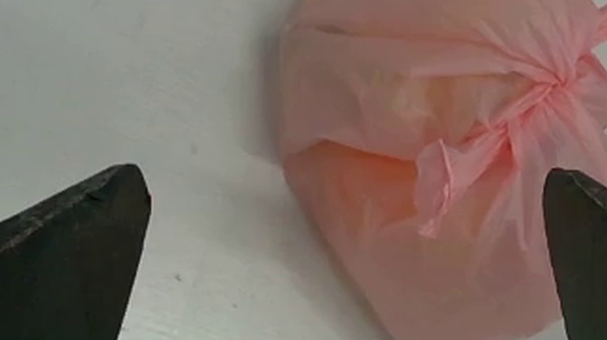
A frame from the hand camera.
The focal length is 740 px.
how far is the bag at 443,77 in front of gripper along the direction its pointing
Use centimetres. 20.7 centimetres.
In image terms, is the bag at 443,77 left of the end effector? No.
